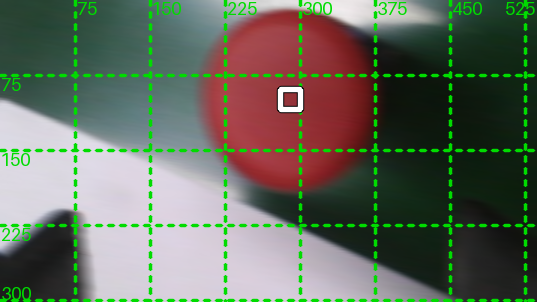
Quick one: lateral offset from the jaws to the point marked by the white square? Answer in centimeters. Right 0.2 centimetres.
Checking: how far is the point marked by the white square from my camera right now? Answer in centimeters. 11.2 centimetres.
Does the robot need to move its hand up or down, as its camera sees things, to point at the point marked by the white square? Up.
